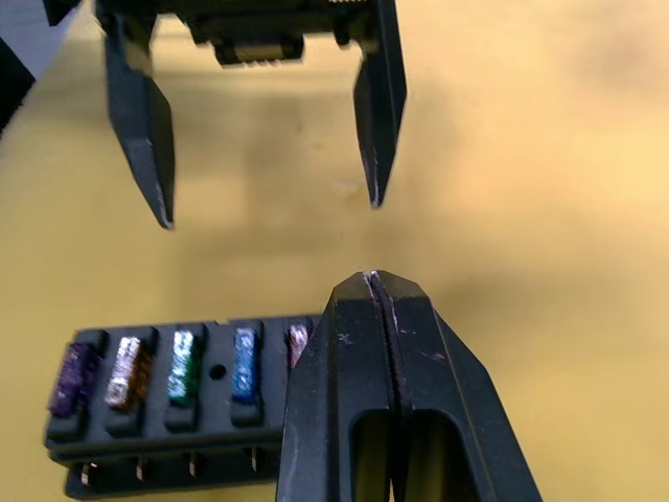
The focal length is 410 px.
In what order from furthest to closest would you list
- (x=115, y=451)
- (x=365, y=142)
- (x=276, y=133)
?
(x=276, y=133) > (x=365, y=142) > (x=115, y=451)

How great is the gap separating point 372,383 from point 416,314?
18 mm

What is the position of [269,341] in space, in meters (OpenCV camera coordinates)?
(-0.020, 0.028, 0.123)

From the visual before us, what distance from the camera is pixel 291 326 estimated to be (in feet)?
0.41

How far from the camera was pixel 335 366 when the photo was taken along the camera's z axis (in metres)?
0.06

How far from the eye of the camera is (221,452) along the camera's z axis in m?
0.12

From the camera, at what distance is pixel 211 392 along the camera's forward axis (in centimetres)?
11.4

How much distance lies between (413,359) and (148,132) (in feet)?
0.39

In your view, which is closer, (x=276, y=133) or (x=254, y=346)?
(x=254, y=346)

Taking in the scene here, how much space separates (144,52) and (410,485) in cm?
15.9

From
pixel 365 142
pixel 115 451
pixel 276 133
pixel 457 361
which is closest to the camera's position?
pixel 457 361

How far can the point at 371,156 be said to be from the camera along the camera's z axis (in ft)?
0.48

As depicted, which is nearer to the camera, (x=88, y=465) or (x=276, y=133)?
(x=88, y=465)

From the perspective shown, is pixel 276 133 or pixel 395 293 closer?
pixel 395 293

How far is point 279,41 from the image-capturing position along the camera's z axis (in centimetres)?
16.3

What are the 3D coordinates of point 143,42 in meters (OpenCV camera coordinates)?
(-0.070, -0.076, 0.147)

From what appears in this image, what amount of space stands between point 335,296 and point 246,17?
4.78 inches

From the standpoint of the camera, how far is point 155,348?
122 mm

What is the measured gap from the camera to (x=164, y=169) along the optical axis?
14.2cm

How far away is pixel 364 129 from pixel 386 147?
1.3cm

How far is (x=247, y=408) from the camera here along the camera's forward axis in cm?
11.0

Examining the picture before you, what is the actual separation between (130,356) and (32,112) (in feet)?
0.63

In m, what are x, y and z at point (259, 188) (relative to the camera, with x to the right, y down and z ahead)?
(-0.036, -0.029, 0.193)
